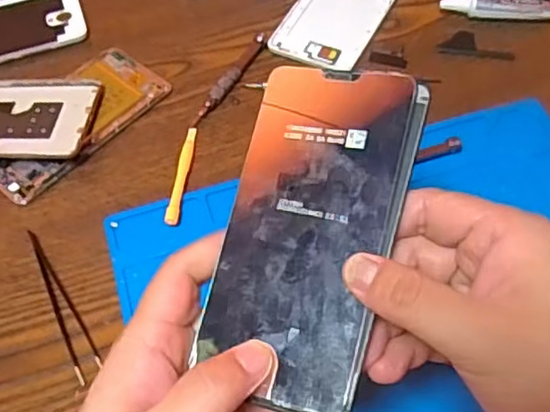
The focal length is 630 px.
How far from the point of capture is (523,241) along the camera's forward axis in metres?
0.236

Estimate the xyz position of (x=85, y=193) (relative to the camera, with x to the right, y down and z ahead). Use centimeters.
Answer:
(-13.1, -0.8, 44.6)

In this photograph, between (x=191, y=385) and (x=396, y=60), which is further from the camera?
(x=396, y=60)

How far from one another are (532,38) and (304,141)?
12.13 inches

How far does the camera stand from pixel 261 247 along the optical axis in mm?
276

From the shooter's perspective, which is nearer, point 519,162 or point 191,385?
point 191,385

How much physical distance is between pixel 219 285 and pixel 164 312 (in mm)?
27

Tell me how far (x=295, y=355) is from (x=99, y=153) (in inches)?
10.54

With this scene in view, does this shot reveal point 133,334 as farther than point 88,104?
No

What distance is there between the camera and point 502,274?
23.5 centimetres

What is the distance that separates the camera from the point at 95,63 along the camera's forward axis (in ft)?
1.645

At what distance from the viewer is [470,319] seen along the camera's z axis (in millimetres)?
222

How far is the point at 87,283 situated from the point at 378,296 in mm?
230

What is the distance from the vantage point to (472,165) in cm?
43.8

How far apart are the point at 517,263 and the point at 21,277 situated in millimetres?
312

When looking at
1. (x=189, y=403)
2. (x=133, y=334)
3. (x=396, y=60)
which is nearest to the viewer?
(x=189, y=403)

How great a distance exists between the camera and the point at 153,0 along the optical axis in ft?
1.823

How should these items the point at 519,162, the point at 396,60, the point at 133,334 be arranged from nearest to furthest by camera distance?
the point at 133,334 → the point at 519,162 → the point at 396,60

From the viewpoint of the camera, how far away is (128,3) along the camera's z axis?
553 mm

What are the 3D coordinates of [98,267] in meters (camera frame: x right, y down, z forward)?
(-0.114, 0.040, 0.412)

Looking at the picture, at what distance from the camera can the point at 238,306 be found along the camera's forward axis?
10.61 inches

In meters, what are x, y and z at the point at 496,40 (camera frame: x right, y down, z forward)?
(0.176, -0.131, 0.505)

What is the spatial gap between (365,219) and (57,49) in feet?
1.196
